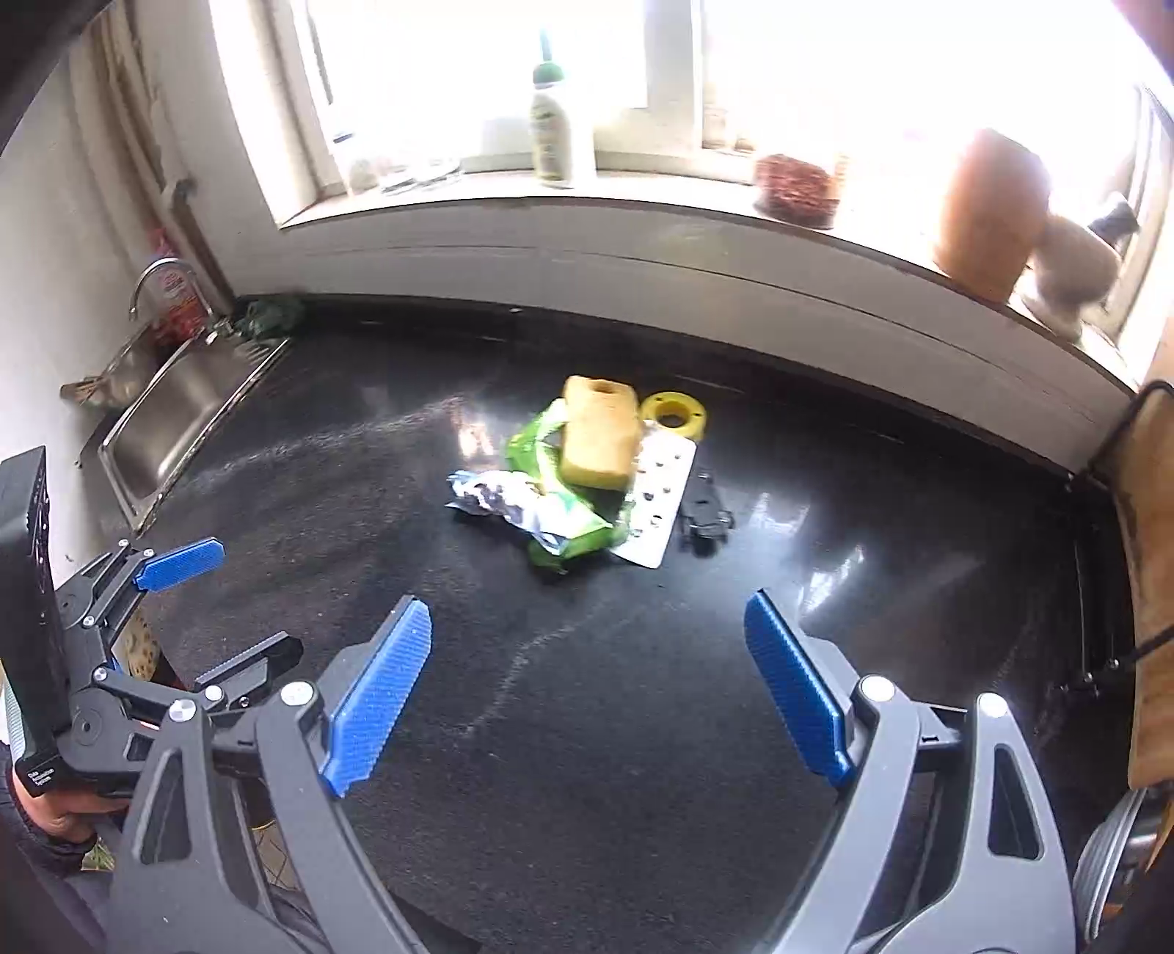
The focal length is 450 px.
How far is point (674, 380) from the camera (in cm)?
43.9
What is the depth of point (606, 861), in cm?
20.5
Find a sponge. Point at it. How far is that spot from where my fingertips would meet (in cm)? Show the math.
Where the fingertips would meet: pixel (594, 605), depth: about 12.9 cm
Sponge: pixel (601, 435), depth: about 35.2 cm
Ahead = object depth - fingertip depth = 35.2 - 12.9 = 22.3 cm
Right of the fingertips: about 0.7 cm
Down from the fingertips: about -7.2 cm
Straight-line distance = sqrt(ahead^2 + right^2 + down^2) = sqrt(22.3^2 + 0.7^2 + (-7.2)^2) = 23.4 cm
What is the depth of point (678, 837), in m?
0.211
